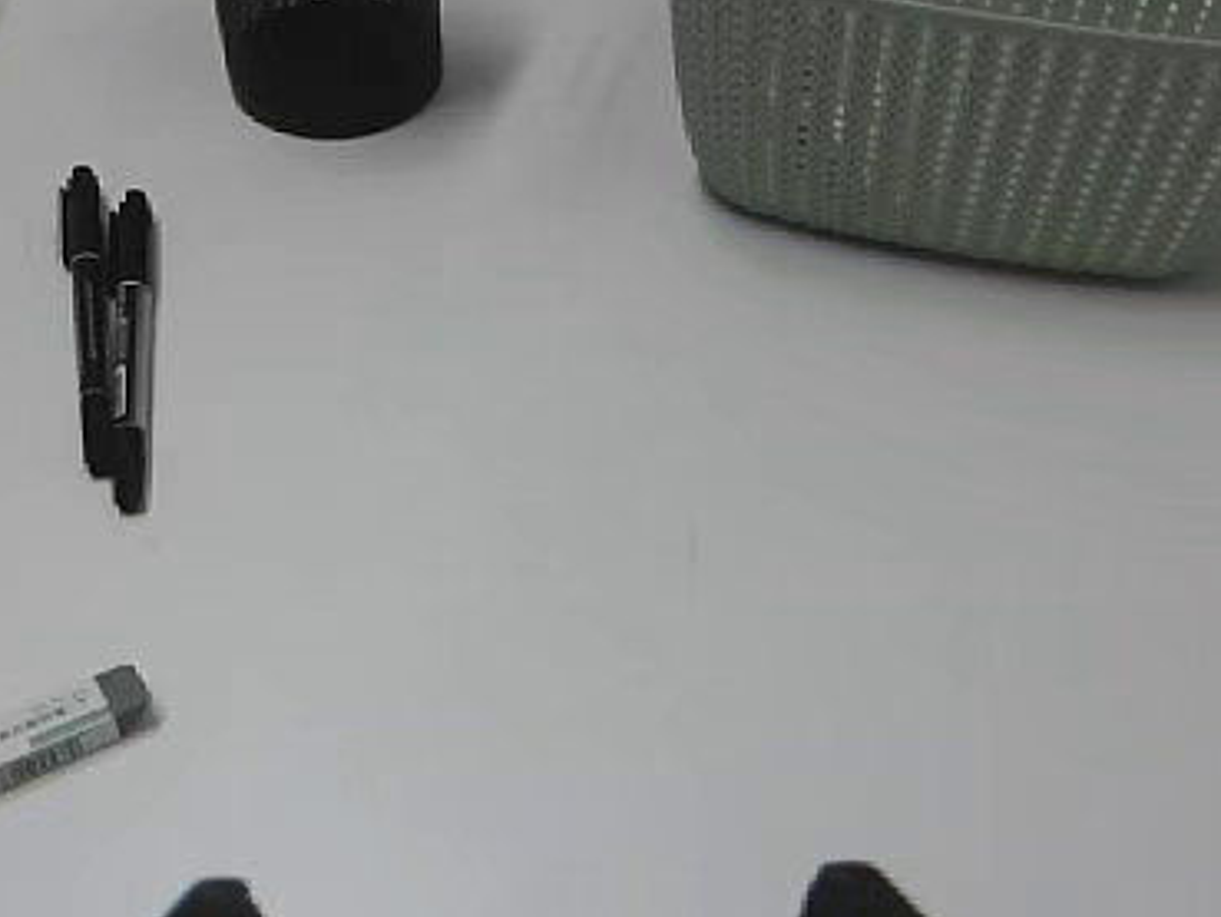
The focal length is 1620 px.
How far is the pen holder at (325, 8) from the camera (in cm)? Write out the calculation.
Actual span ≈ 7.1 cm
Opposite edges: (223, 33), (438, 33)
Span in pixels = 438 − 223 = 215 px
Depth = focal length × actual span ÷ span in pixels = 1620 × 7.1 ÷ 215 = 53.5 cm
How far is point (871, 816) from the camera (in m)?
0.386
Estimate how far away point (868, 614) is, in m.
0.423
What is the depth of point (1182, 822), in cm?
38.4
